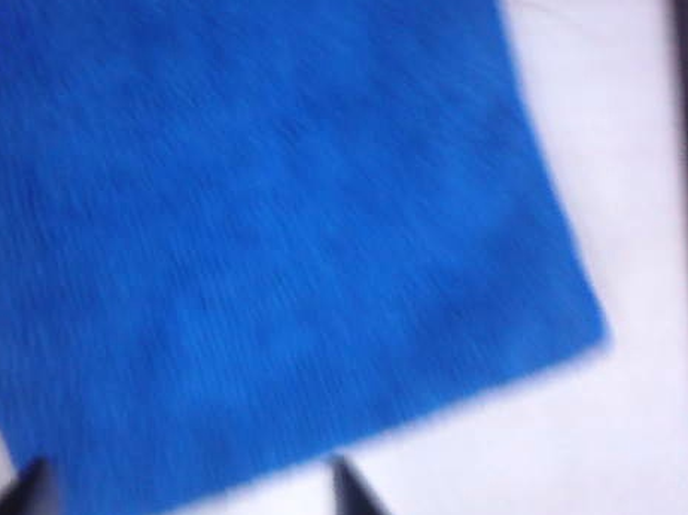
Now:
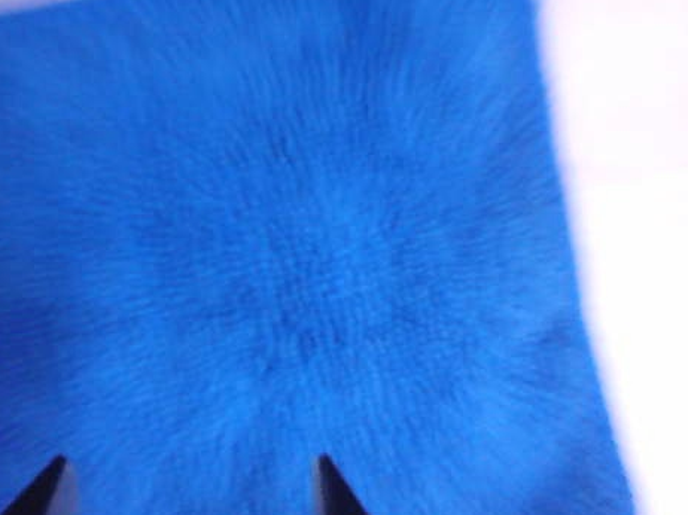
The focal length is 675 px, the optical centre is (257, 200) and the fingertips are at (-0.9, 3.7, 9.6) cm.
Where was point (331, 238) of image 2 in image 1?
[332, 42]
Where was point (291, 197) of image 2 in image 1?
[300, 8]
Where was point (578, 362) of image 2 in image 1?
[518, 131]
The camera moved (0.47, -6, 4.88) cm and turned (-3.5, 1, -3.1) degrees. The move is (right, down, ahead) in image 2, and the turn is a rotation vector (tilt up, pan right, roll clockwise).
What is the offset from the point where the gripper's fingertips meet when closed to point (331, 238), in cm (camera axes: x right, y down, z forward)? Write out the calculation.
Match in image 1: (332, 42)
Lens distortion: small
With the camera's turn undone = (332, 42) rotated by (3.5, -1, 3.1) degrees = (331, 2)
Disparity in y = 2 - 238 = -236 px
Pixels from centre = 2 - 200 = -198 px
Depth = (focal length × move down - pixels from centre × move ahead) / disparity = (675 × (-6) - (-198) × 4.88) / (-236) = (-4050 - (-966.24)) / (-236) = -3083.76 / (-236) = 13.1 cm
Right of the camera = (x - centre x) × depth / focal length = (331 - 257) × 13.1 / 675 = 1.4 cm
Down from the camera = (y - centre y) × depth / focal length = (238 - 200) × 13.1 / 675 = 0.7 cm
Offset = (right, down, depth) - fingertips = (1.4, 0.7, 13.1) - (-0.9, 3.7, 9.6) = (2.3, -3.0, 3.5) cm
Is that point where the fingertips would close? no
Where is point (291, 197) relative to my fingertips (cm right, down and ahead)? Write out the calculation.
Match in image 1: (300, 8)
Lens distortion: small
With the camera's turn undone = (300, 8) rotated by (3.5, -1, 3.1) degrees = (301, -35)
Disparity in y = -35 - 197 = -232 px
Pixels from centre = -35 - 200 = -235 px
Depth = (focal length × move down - pixels from centre × move ahead) / disparity = (675 × (-6) - (-235) × 4.88) / (-232) = (-4050 - (-1146.8)) / (-232) = -2903.2 / (-232) = 12.5 cm
Right of the camera = (x - centre x) × depth / focal length = (291 - 257) × 12.5 / 675 = 0.6 cm
Down from the camera = (y - centre y) × depth / focal length = (197 - 200) × 12.5 / 675 = -0.1 cm
Offset = (right, down, depth) - fingertips = (0.6, -0.1, 12.5) - (-0.9, 3.7, 9.6) = (1.5, -3.8, 2.9) cm
Is that point where the fingertips would close? no
